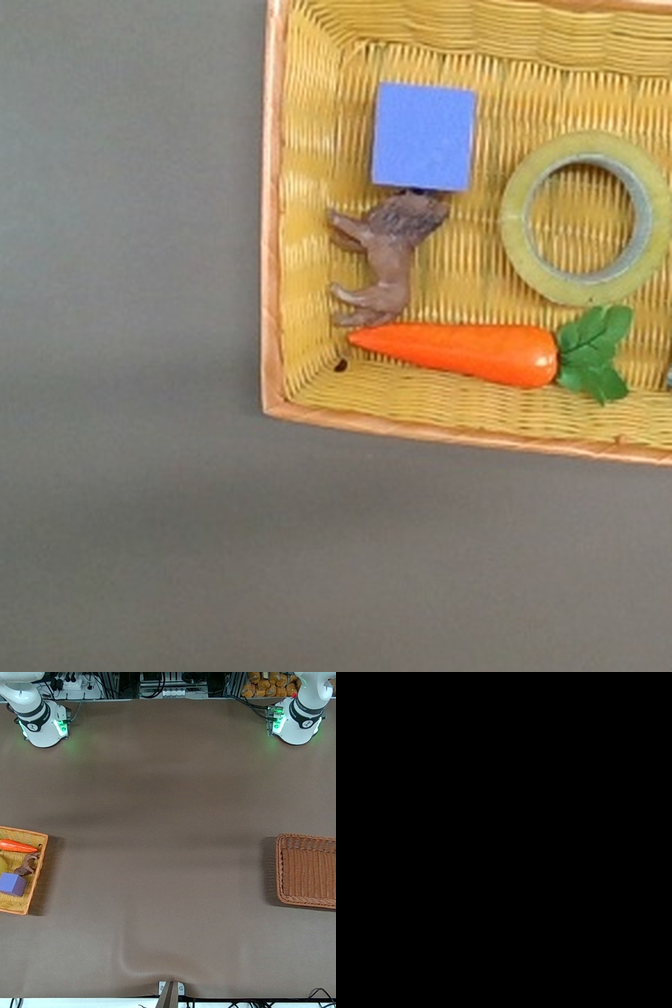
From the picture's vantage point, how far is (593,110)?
1.898 feet

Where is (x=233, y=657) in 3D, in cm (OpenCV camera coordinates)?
(-7.7, 24.5, 67.9)

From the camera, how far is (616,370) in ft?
1.950

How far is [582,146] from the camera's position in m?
0.552

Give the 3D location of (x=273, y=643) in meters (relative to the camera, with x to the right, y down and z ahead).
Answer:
(-0.046, 0.233, 0.672)

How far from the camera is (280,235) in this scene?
0.567 meters

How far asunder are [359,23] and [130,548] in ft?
1.347

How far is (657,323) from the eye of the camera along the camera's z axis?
0.589 metres

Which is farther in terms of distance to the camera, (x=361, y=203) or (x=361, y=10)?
(x=361, y=203)

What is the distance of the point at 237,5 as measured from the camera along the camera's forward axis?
0.615m

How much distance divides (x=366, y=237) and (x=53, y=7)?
26.6 centimetres

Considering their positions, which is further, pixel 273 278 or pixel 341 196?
pixel 341 196

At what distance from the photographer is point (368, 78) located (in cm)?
59.7

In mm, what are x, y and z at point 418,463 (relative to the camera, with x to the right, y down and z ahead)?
(61, 93, 634)

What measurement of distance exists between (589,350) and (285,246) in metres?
0.211

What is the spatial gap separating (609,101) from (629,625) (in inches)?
14.90

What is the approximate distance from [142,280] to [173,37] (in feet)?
0.550

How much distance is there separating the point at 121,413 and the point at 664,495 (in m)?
0.399

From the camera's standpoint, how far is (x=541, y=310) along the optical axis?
1.982ft

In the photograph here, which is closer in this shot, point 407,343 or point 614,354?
point 614,354

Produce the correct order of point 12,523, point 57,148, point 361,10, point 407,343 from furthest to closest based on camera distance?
point 12,523 > point 57,148 > point 407,343 > point 361,10

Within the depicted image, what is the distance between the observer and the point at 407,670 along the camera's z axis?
656 millimetres

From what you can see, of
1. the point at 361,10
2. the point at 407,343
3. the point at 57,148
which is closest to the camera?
the point at 361,10
